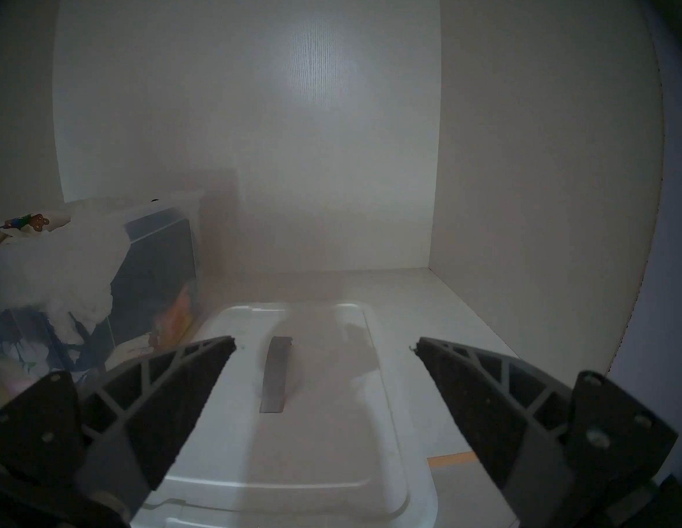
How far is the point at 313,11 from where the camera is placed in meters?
0.530

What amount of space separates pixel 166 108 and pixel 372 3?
517 millimetres

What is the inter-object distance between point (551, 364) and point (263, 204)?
2.068 feet

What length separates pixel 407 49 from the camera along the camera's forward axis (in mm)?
574

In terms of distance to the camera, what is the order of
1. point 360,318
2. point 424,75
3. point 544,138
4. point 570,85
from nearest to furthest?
point 570,85 < point 544,138 < point 360,318 < point 424,75

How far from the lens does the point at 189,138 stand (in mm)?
600

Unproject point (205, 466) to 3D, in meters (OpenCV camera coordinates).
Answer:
(-0.125, 0.189, 0.233)

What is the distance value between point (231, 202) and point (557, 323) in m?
0.669

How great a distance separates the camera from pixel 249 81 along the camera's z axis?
572 mm

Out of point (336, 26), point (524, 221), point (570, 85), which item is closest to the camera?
point (570, 85)

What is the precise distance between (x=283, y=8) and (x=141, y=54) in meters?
0.339

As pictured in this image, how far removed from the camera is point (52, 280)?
19.2 centimetres

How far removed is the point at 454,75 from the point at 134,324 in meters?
0.706

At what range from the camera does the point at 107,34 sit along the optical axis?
485 mm

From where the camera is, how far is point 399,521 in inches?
7.65

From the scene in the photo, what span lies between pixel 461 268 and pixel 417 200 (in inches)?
8.26

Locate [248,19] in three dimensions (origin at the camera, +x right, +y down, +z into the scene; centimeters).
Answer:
(-19.6, -52.9, 52.3)

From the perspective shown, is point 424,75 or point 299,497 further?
point 424,75

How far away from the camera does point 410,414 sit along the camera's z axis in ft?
1.017

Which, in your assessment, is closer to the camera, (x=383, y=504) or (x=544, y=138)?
(x=383, y=504)

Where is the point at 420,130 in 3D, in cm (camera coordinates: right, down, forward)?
(18.5, -30.9, 63.9)

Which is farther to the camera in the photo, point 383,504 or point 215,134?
point 215,134

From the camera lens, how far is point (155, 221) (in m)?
0.339
